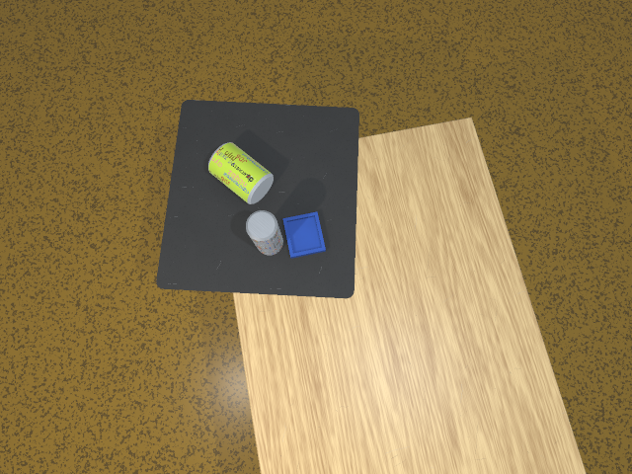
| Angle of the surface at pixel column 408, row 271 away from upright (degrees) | 90 |
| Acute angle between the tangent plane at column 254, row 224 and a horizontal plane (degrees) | 1 |
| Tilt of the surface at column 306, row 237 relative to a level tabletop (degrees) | 0 |
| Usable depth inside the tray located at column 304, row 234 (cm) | 0.8 |
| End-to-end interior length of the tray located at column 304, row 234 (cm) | 6.6 |
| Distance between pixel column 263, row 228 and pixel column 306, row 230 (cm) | 14.8 |
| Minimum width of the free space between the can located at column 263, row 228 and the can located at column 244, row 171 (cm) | 5.2 |
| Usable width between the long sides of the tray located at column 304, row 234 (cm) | 5.6 |
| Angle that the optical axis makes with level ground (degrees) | 77 |
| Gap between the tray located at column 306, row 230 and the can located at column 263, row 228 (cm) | 0.8 |
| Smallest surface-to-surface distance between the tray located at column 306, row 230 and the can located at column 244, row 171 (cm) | 6.2 |
